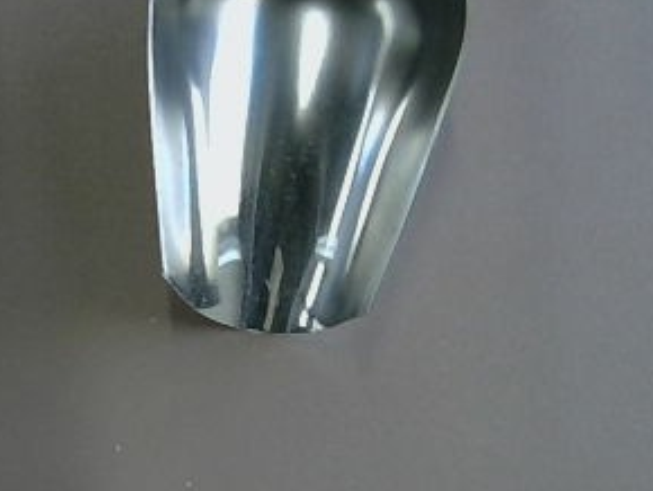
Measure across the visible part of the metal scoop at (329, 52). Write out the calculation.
Actual span ~ 9.5 cm
Opposite edges: (149, 52), (460, 52)
Apparent span = 460 - 149 = 311 px
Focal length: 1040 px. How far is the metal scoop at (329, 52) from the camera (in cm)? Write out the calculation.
Depth = focal length * actual span / apparent span = 1040 * 9.5 / 311 = 31.8 cm
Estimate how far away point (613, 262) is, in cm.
35.0
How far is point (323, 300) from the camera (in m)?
0.334
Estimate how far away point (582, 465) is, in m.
0.348
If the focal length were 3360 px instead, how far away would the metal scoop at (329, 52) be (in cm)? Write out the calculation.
Depth = focal length * actual span / apparent span = 3360 * 9.5 / 311 = 102.6 cm
